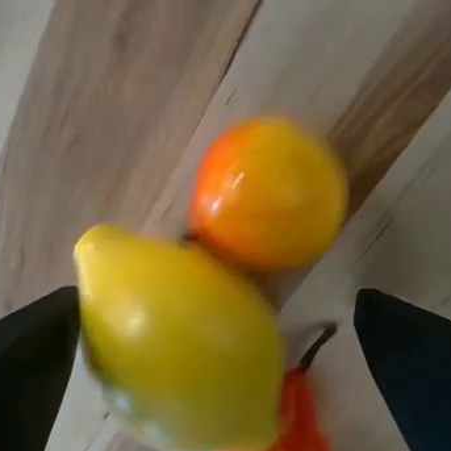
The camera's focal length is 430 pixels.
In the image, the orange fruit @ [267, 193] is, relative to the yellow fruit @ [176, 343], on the right.
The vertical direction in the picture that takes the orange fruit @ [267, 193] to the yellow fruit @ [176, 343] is down.
